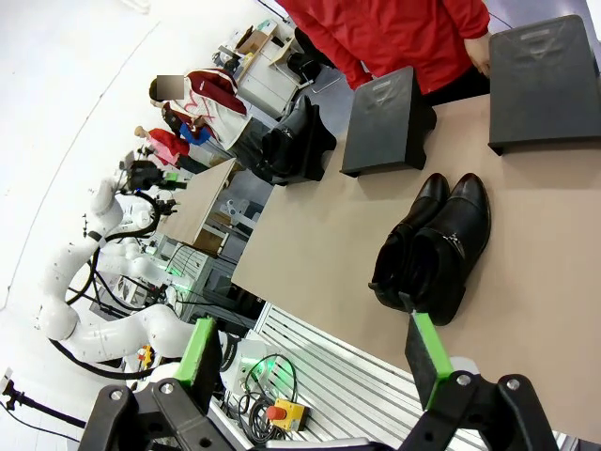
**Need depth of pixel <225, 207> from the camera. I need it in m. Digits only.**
2.047

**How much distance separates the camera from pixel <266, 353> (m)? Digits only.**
1.042

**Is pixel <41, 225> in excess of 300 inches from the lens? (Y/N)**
N

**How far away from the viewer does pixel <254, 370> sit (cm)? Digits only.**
100.0

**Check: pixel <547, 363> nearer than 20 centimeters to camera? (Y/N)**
N

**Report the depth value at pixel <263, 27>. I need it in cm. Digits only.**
449.9

